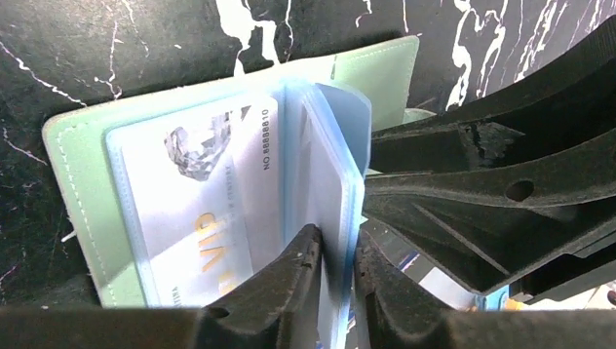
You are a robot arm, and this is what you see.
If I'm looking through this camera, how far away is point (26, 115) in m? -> 0.109 m.
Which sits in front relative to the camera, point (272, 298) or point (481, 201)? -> Point (272, 298).
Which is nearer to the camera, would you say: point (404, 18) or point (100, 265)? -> Point (100, 265).
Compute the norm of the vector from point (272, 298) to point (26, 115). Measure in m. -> 0.078 m.
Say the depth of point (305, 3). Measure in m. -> 0.151 m.
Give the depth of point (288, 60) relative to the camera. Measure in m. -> 0.158 m.
